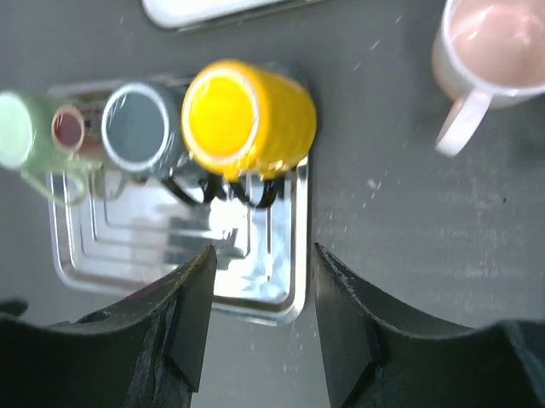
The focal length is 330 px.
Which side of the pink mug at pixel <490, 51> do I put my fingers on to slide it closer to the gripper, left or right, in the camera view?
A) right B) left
A
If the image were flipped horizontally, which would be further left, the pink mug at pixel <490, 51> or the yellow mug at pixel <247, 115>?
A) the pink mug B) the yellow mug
A
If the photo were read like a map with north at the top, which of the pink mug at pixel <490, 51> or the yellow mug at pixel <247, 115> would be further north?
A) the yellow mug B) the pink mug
B
